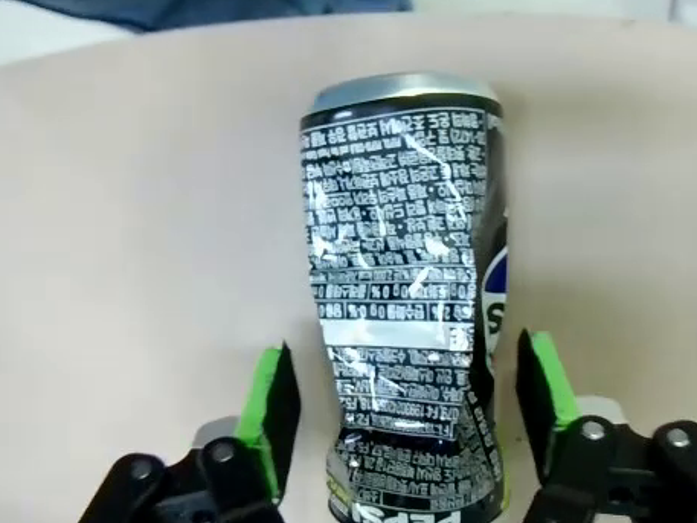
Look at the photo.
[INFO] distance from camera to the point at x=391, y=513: 12.4 centimeters
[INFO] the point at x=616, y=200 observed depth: 15.1 centimeters
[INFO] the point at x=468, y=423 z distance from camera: 12.4 centimeters
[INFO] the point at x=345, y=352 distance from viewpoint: 13.2 centimeters
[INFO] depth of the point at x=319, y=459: 18.2 centimeters
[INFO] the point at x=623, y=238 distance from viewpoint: 15.1 centimeters
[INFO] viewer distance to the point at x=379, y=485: 12.6 centimeters
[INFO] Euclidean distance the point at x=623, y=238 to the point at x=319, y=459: 12.2 centimeters
